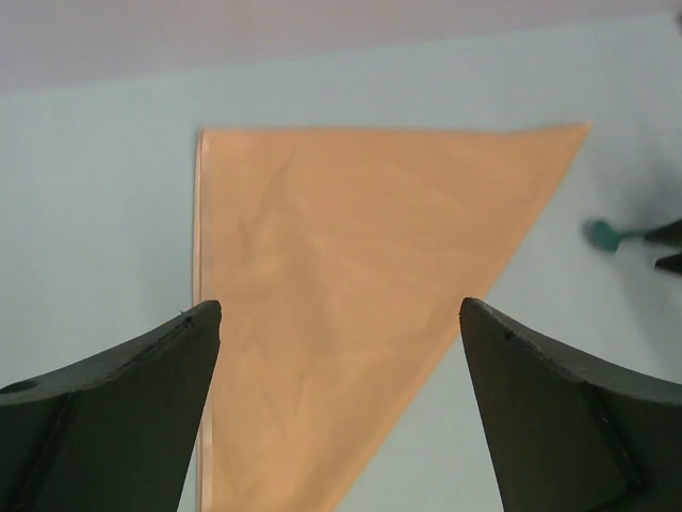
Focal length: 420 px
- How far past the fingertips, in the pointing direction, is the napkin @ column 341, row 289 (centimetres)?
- approximately 16.1 centimetres
